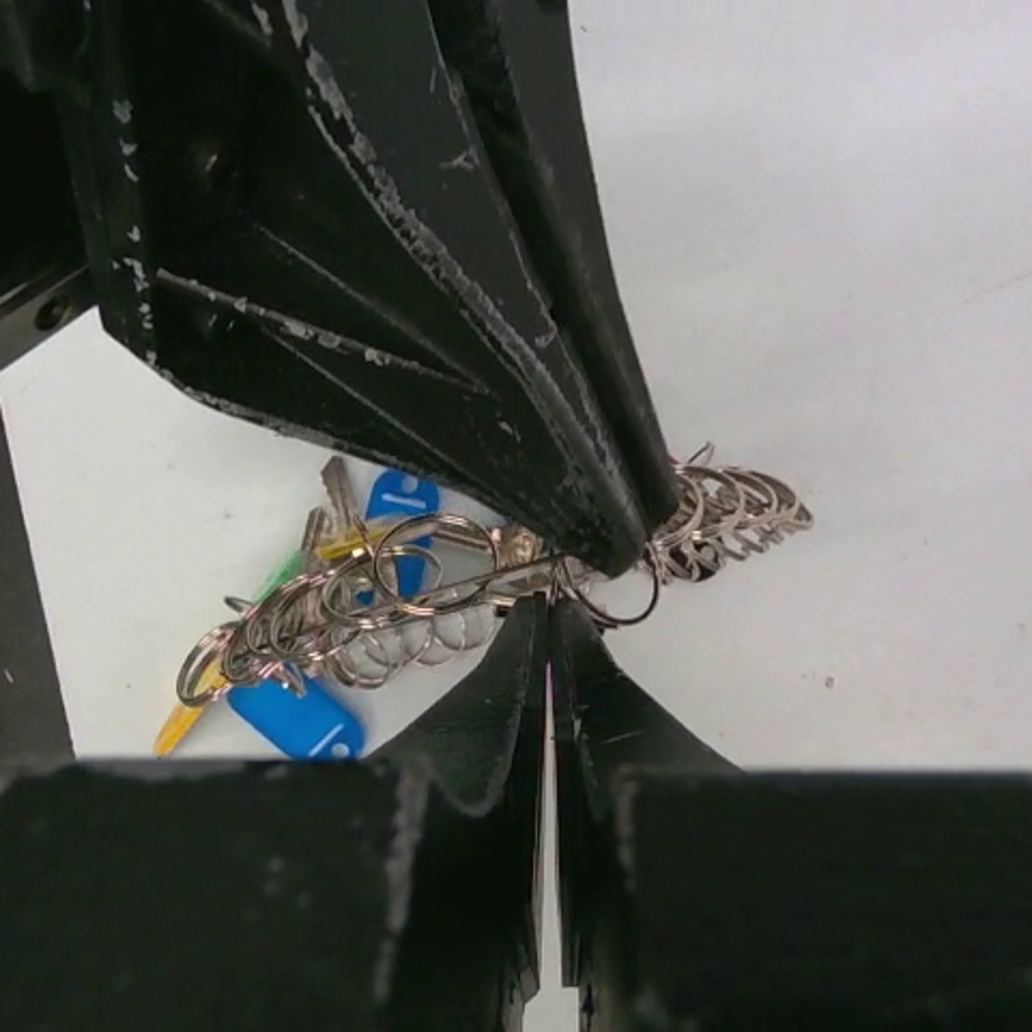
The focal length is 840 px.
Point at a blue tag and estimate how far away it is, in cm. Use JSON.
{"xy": [310, 725], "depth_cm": 26.4}
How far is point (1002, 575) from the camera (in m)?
0.333
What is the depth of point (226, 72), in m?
0.095
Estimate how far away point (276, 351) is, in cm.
13.5
